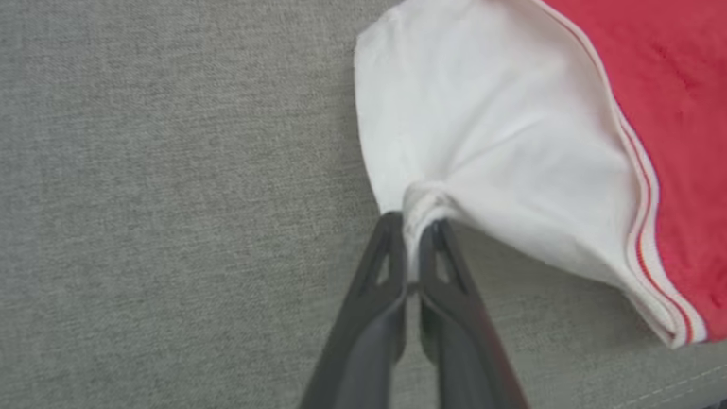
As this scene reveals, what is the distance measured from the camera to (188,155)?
150 mm

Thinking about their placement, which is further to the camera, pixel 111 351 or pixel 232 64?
pixel 232 64

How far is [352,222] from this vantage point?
0.155m

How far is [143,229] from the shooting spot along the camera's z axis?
0.144 meters

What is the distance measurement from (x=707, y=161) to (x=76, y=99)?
0.762ft

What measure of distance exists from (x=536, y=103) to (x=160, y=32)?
0.131 meters

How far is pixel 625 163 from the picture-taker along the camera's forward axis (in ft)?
0.515

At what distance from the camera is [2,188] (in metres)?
0.140

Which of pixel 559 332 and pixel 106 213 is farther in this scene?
pixel 559 332

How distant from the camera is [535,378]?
0.525 ft

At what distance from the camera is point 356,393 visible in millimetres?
65

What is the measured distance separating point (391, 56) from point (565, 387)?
0.133 m

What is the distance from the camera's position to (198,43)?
0.159 metres

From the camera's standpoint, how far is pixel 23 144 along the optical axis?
14.3cm

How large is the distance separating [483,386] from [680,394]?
0.163m

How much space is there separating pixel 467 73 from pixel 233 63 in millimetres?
81

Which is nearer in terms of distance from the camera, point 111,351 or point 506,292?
point 111,351

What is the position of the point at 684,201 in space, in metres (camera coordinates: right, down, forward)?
(0.125, -0.001, 0.171)

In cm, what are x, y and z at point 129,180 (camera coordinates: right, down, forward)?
(-7.2, -0.7, 14.6)

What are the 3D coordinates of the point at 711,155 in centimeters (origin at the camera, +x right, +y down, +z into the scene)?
(14.2, -2.0, 17.7)

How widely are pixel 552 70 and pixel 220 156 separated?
0.394 ft
